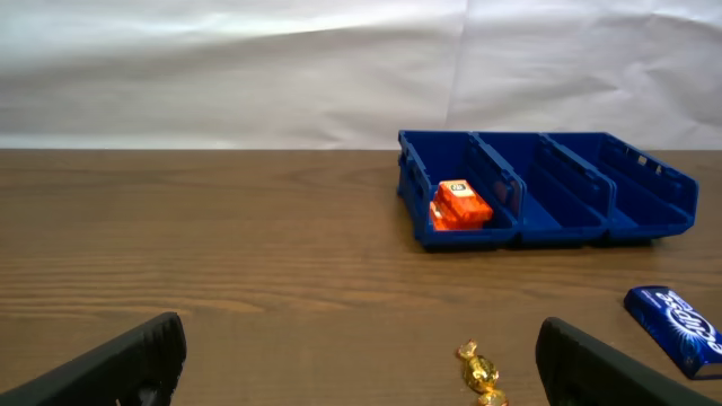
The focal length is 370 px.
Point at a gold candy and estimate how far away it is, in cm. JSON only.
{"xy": [480, 370], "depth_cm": 26.3}
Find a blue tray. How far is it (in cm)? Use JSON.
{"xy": [570, 187], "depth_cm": 42.8}
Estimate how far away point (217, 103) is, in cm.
55.6
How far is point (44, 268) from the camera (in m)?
0.347
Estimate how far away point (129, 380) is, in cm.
8.0
